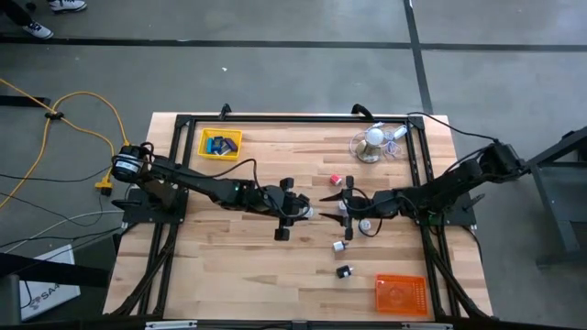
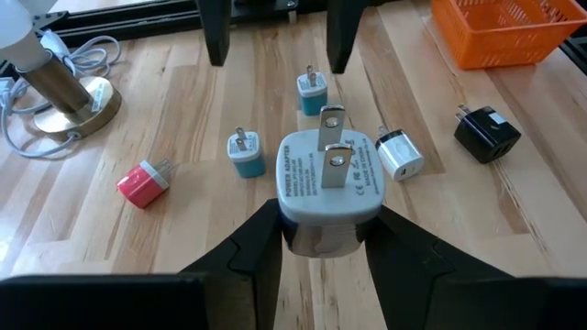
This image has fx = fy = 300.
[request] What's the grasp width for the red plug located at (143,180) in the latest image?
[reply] 3.4 centimetres, roughly.
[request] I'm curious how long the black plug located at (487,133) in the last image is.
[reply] It comes to about 5.8 centimetres.
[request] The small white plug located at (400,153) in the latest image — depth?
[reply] Somewhere near 25.3 centimetres.
